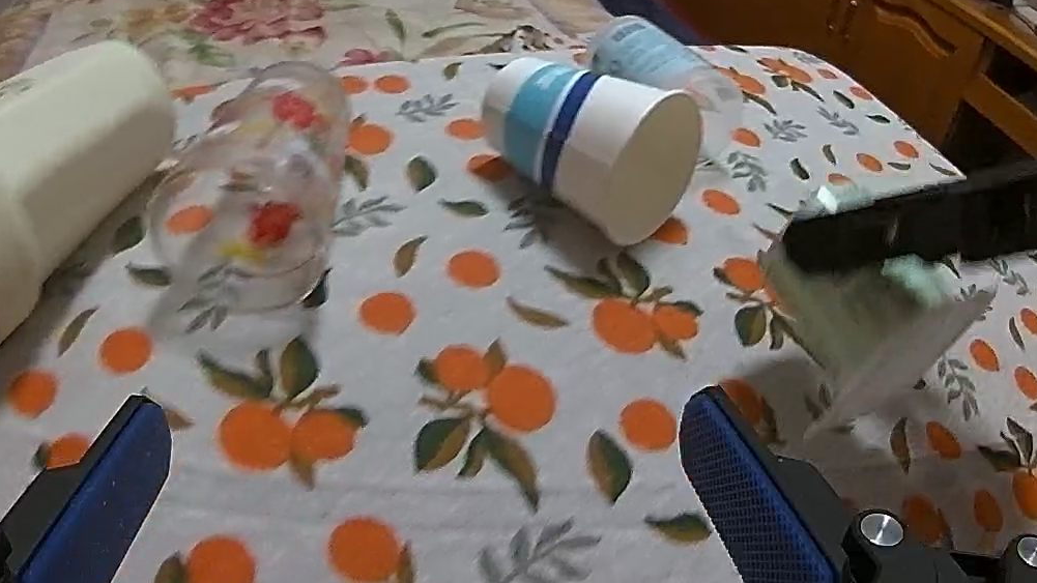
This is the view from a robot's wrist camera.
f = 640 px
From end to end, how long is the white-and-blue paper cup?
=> It's 101 mm long.
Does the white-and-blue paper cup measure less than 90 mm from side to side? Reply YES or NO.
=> YES
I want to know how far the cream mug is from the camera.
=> Looks like 188 mm.
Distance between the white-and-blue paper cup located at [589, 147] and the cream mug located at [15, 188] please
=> ~216 mm
